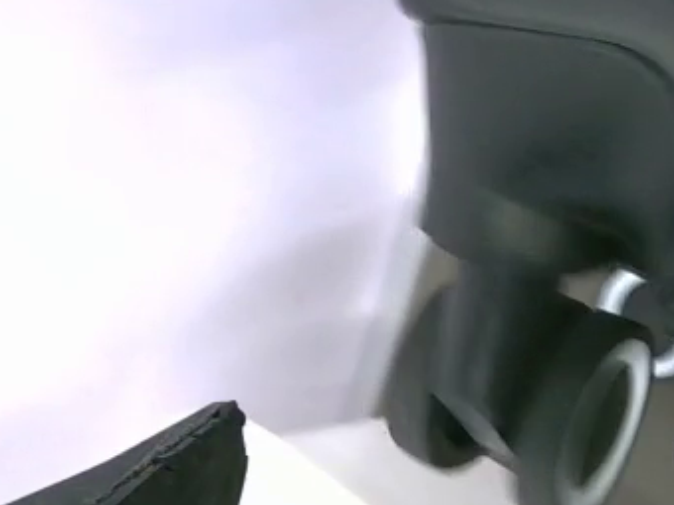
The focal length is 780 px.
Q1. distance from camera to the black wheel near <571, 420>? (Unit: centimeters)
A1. ~15.9 centimeters.

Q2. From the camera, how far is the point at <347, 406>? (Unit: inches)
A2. ~19.8 inches.

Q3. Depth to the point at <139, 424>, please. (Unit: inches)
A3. ~16.1 inches.

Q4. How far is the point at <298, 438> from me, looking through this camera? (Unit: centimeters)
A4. ~32.9 centimeters.

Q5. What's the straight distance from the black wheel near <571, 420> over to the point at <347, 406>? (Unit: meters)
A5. ~0.351 meters.

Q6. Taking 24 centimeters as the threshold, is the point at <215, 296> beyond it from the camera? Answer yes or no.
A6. Yes.

